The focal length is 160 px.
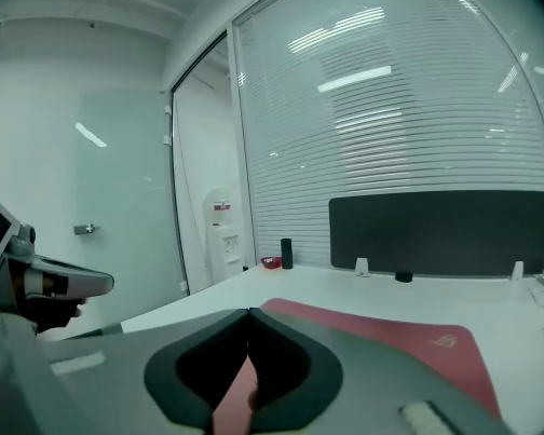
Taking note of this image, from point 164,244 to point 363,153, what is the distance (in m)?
1.468

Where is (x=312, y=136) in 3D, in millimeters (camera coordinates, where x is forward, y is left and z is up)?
(571, -152, 296)

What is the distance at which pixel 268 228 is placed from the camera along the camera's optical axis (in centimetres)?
71.8

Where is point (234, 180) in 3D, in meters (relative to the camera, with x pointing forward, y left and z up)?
(2.209, 0.510, 0.517)

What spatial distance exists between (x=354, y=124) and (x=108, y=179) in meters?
1.537

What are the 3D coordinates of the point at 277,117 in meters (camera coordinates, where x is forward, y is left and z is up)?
(0.641, -0.032, 0.424)

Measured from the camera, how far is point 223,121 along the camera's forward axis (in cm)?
207.1

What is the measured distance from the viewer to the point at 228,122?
84.30 inches

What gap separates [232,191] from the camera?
2.161 metres

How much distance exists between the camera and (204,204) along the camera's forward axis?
5.926ft

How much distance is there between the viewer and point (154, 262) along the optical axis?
112.2cm

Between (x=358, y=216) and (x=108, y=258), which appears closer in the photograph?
(x=358, y=216)

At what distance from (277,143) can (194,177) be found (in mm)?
1393

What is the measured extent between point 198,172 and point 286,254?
160.8 cm

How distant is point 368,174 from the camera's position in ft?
1.578

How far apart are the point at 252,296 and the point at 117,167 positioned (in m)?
1.383

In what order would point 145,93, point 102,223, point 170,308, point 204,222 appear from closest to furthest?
point 170,308, point 102,223, point 145,93, point 204,222

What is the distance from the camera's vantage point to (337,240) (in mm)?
520

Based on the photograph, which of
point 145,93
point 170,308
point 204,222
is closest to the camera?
point 170,308

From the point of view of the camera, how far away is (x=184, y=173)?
1.601m

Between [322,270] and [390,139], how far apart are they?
1.578ft

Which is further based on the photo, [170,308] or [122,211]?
[122,211]

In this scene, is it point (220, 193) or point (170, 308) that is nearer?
point (170, 308)
